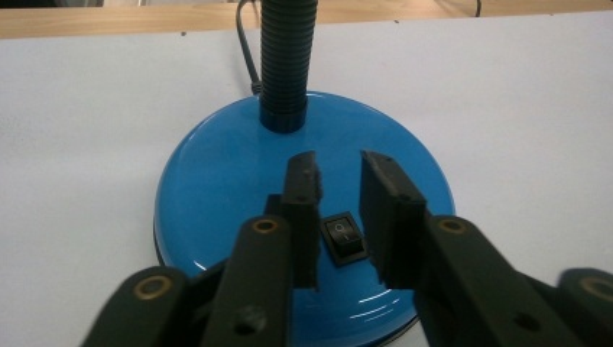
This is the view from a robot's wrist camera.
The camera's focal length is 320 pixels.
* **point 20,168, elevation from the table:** 0.0 centimetres
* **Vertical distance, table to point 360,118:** 2.5 centimetres
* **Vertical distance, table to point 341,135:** 2.5 centimetres
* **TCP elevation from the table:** 5.0 centimetres
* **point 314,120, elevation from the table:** 2.5 centimetres
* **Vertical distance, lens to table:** 13.7 centimetres
